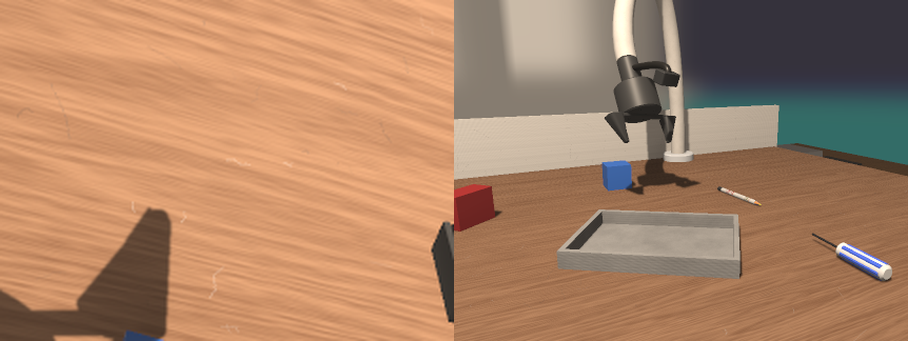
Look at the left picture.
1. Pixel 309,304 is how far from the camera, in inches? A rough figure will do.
10
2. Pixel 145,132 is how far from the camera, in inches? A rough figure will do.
9
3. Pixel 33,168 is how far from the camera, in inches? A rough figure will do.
9
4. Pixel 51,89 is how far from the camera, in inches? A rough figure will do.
9
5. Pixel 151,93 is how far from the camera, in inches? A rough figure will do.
9
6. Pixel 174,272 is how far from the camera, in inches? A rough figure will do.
10
